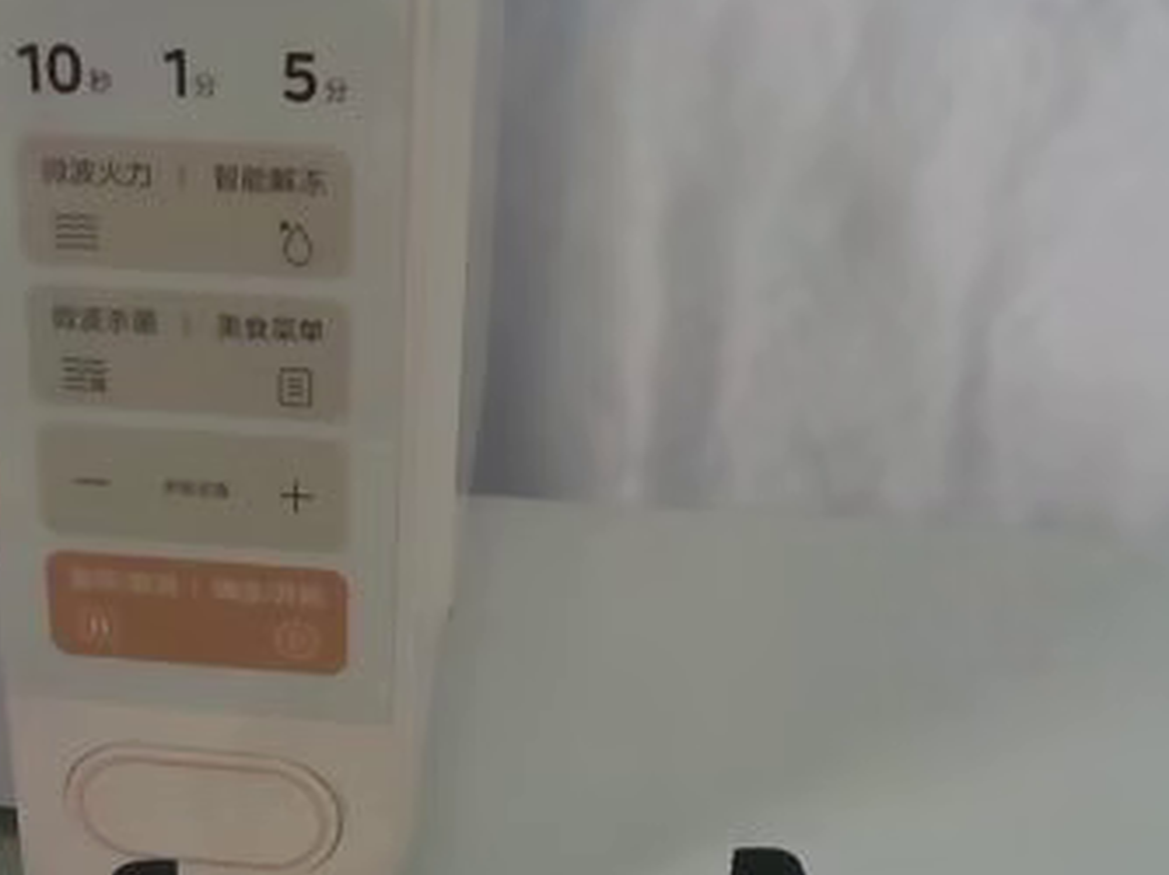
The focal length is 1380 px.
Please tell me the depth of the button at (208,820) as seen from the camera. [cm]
approximately 29 cm
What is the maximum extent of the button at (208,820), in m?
approximately 0.06 m
